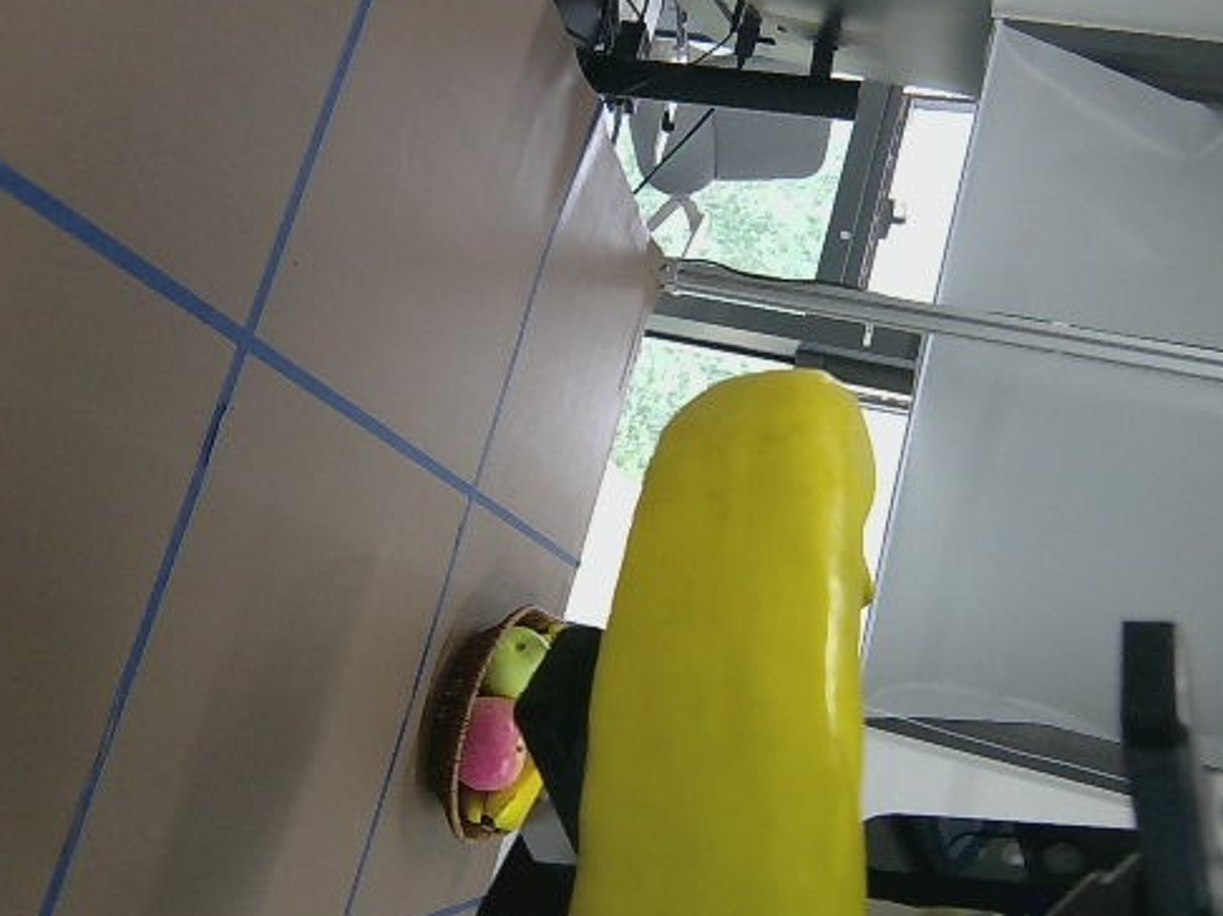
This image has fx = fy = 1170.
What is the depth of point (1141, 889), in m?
0.15
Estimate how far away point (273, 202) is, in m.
0.66
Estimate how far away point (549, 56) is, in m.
0.99
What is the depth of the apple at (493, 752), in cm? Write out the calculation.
Physical size ≈ 8.3 cm
Edges: (493, 698), (493, 791)
Size in the image = 791 - 698 = 93 px
Depth = focal length * physical size / size in the image = 1170 * 8.3 / 93 = 104.4 cm
